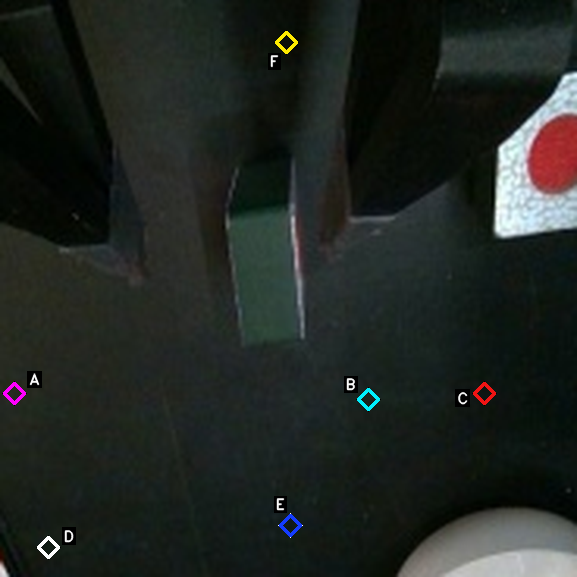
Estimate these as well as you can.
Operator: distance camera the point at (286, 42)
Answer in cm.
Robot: Roughly 18.6 centimetres.
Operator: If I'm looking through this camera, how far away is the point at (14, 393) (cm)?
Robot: Roughly 24.3 centimetres.
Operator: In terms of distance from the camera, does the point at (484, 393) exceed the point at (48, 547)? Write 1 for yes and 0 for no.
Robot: 0
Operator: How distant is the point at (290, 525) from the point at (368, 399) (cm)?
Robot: Roughly 7.7 centimetres.
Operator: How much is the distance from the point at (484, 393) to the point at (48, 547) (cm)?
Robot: Roughly 25.8 centimetres.
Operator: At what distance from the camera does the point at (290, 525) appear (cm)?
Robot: Roughly 27.4 centimetres.
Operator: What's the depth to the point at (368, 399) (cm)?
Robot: Roughly 24.3 centimetres.
